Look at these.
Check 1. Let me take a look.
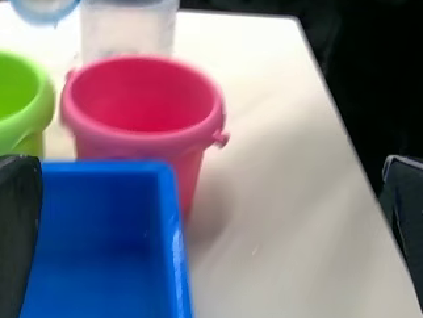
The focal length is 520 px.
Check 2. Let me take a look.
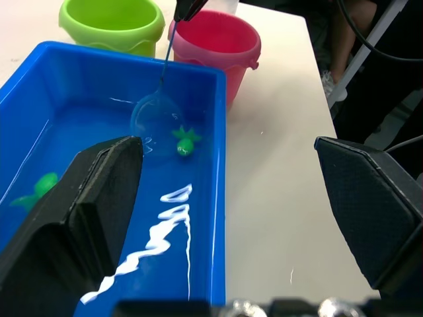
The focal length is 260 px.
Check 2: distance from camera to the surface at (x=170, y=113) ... 296 mm.
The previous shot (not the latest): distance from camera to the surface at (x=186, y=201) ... 374 mm.
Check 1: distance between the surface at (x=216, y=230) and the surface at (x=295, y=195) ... 82 mm.
